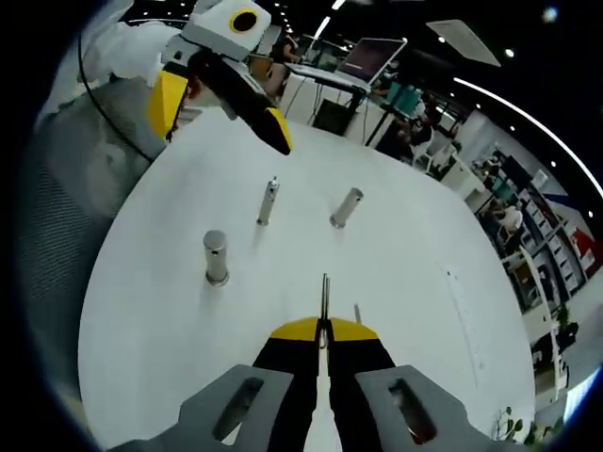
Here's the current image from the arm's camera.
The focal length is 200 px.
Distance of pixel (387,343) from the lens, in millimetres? approximately 208mm
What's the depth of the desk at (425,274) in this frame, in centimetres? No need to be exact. approximately 32cm
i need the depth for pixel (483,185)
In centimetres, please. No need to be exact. approximately 266cm
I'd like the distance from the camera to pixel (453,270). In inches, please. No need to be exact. approximately 15in
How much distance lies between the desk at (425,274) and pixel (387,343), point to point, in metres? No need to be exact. approximately 0.17m
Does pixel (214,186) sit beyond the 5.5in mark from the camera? yes
